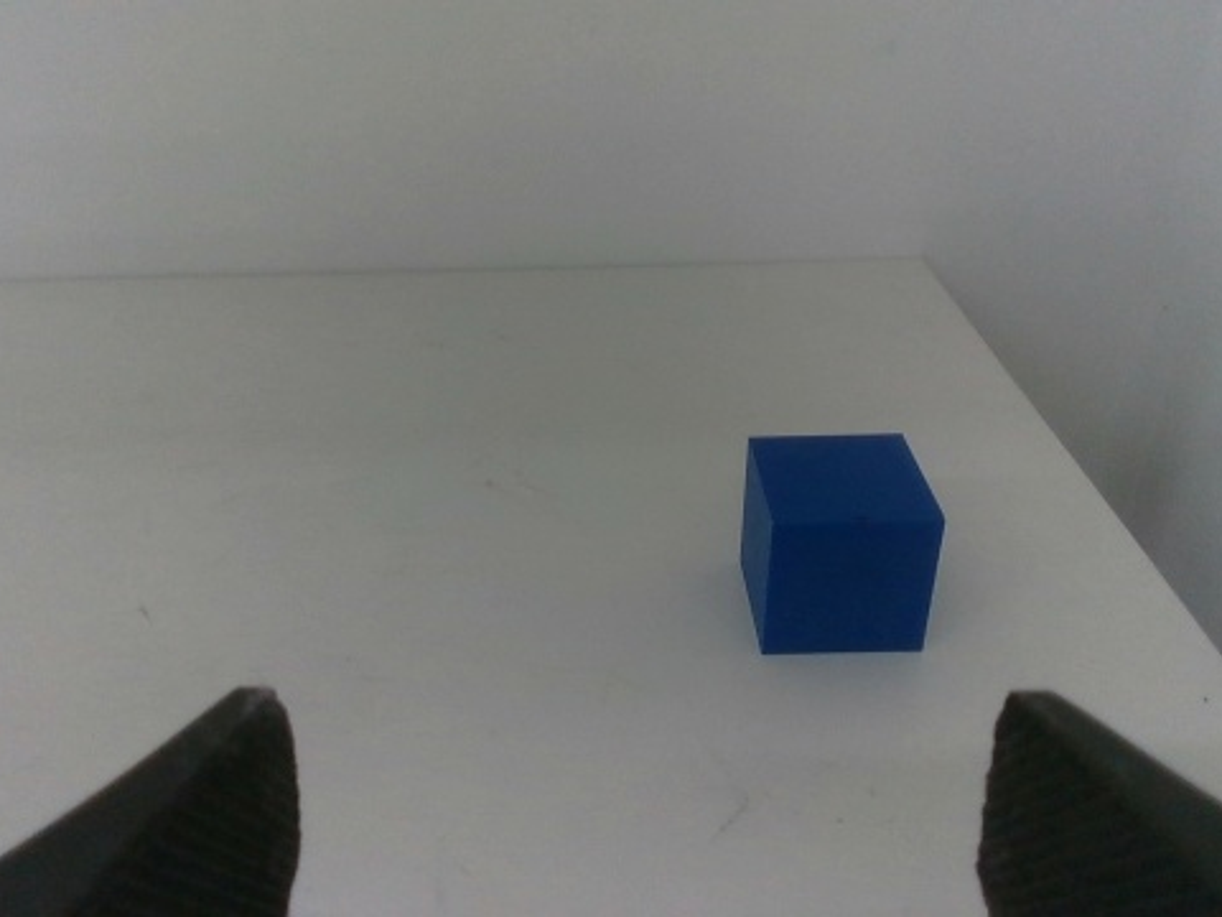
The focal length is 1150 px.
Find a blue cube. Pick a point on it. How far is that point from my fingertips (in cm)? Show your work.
Where the fingertips would meet: at (650, 763), depth ≈ 11.9 cm
Blue cube: at (841, 541), depth ≈ 34.1 cm
Forward = object depth − fingertip depth = 34.1 − 11.9 = 22.2 cm
Right of the fingertips ≈ 6.9 cm
Down from the fingertips ≈ -0.6 cm
Distance = √(forward² + right² + down²) = √(22.2² + 6.9² + (-0.6)²) = 23.3 cm
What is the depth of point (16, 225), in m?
0.622
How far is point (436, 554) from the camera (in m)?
0.414
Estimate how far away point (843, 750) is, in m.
0.330
